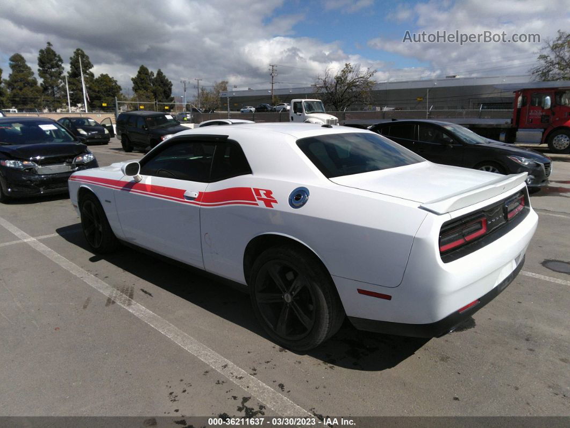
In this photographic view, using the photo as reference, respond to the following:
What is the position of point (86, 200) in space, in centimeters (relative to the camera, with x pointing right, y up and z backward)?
(-253, 18, -511)

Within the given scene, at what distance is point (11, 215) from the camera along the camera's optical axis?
24.5 ft

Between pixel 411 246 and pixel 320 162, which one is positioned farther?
pixel 320 162

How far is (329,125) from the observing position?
3867 millimetres

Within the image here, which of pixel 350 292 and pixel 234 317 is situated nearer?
pixel 350 292

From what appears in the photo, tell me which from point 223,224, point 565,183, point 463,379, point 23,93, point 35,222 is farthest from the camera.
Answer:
point 23,93

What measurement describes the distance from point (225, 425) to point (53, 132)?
29.5 feet

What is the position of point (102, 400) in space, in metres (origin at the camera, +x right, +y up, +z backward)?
(-1.15, -1.18, -2.54)

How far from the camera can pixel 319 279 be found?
8.71 ft

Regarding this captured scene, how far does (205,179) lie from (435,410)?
2.44 m

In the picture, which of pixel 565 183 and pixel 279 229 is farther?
pixel 565 183

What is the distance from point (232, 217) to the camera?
3143mm

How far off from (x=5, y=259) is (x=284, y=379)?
435 centimetres

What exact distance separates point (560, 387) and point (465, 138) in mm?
6684

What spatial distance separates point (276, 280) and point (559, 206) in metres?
6.87

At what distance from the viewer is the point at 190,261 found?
145 inches

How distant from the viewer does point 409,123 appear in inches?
352

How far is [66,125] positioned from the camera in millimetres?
22672

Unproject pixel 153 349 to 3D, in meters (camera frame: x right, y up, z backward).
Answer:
(-1.01, -1.04, -3.09)

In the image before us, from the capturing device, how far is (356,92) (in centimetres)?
3916

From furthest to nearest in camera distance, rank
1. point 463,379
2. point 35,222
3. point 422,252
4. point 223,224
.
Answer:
1. point 35,222
2. point 223,224
3. point 463,379
4. point 422,252

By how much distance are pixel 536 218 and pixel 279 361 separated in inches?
93.0

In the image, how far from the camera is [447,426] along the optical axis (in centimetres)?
226
